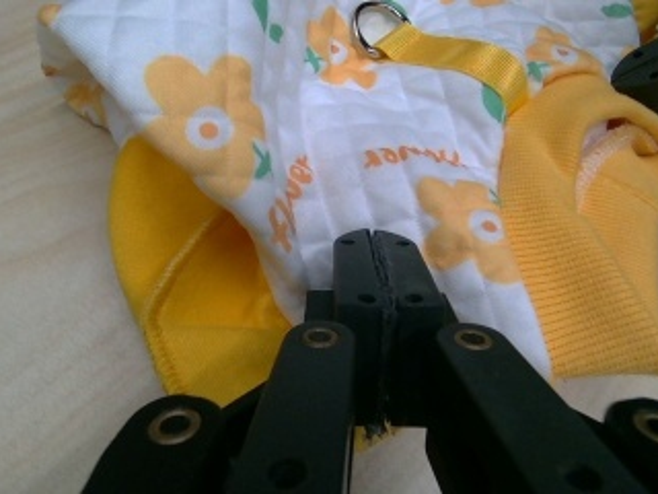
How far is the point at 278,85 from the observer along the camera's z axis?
110 mm

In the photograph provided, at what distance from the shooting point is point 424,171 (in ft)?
0.329

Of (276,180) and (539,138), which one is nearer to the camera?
(276,180)

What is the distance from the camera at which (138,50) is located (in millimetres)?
85

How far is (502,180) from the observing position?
106 mm

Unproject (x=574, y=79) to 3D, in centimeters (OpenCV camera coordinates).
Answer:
(7.5, -5.1, 13.4)

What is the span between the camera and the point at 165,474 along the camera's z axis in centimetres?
5.1

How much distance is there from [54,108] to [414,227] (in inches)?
4.52

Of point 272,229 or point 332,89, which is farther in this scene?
point 332,89

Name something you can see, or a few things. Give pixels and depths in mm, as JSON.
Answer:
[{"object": "ribbed collar", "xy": [564, 278], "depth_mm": 88}]

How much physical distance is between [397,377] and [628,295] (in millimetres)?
47

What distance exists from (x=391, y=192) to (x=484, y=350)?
1.73 inches

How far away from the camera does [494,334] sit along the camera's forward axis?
0.228ft

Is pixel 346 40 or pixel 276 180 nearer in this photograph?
pixel 276 180

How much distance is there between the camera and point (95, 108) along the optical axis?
0.414 ft

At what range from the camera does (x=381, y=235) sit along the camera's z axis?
0.094 m

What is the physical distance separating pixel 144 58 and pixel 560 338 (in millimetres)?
95

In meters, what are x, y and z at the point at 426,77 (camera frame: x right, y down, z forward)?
(0.028, -0.048, 0.127)
